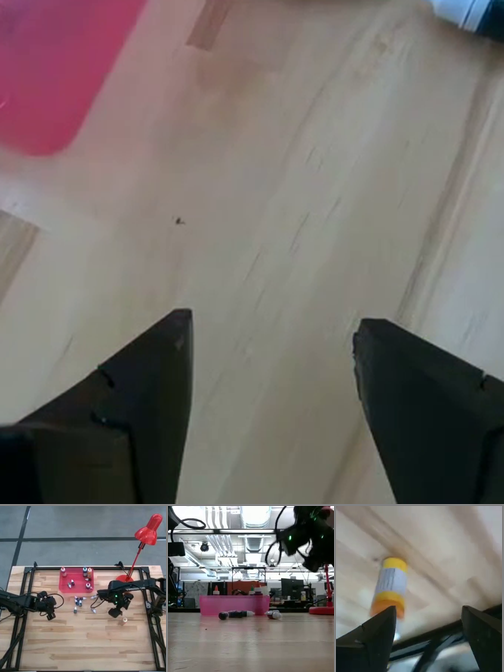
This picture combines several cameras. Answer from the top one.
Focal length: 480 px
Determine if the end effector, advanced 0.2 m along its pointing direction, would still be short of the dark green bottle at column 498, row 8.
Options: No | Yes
No
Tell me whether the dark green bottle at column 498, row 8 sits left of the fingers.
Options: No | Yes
No
